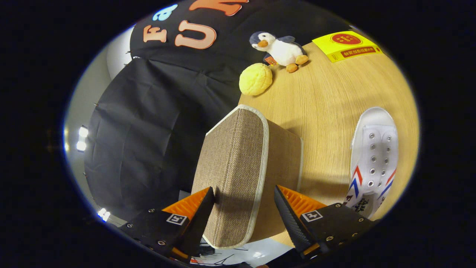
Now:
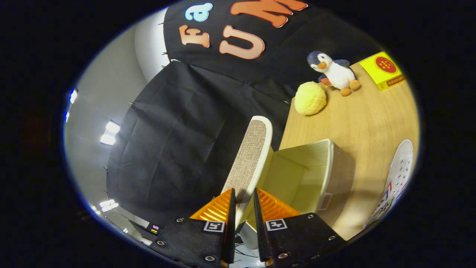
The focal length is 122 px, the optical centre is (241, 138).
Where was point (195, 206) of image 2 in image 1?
[164, 201]
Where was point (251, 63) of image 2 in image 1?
[204, 52]
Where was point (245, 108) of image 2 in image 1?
[201, 96]
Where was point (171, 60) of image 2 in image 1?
[133, 58]
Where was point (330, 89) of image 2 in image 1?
[279, 68]
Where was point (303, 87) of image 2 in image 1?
[248, 68]
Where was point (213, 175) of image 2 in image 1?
[174, 167]
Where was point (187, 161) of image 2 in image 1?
[147, 156]
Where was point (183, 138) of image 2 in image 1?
[141, 133]
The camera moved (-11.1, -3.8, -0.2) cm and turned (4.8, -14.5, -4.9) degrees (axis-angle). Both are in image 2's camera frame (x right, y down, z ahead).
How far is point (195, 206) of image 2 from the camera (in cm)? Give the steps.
Same point in image 1: (164, 201)
Lens distortion: too large to triangulate
Depth by eye ~ 88.2 cm
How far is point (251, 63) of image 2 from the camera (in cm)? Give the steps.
Same point in image 1: (204, 52)
Lens distortion: too large to triangulate
Depth by eye ~ 77.4 cm
